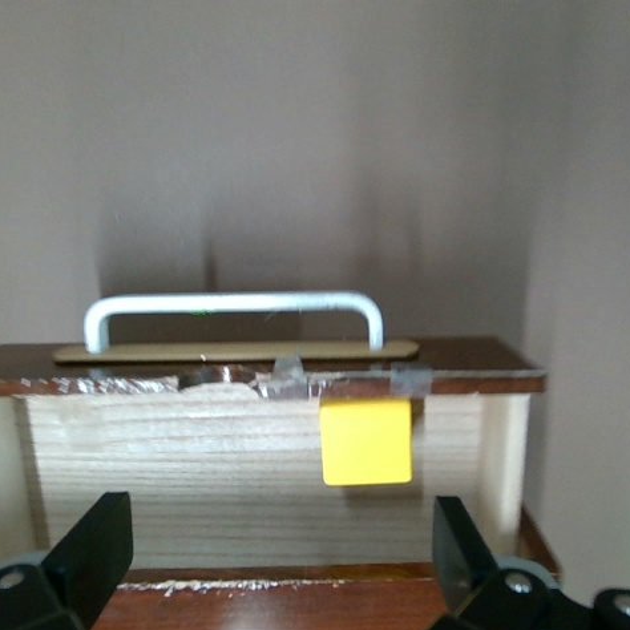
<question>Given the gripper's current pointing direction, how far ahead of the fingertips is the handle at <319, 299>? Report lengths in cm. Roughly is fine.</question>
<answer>12 cm more.</answer>
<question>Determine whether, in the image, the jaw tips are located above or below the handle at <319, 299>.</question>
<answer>In the image, the jaw tips are below the handle at <319, 299>.</answer>
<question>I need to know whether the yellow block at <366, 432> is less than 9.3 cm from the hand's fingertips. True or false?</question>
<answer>False</answer>
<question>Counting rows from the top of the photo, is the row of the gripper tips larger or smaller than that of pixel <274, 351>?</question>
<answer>The row number is larger for the gripper tips.</answer>
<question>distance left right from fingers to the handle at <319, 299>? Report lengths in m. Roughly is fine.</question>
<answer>Probably 0.01 m right.</answer>
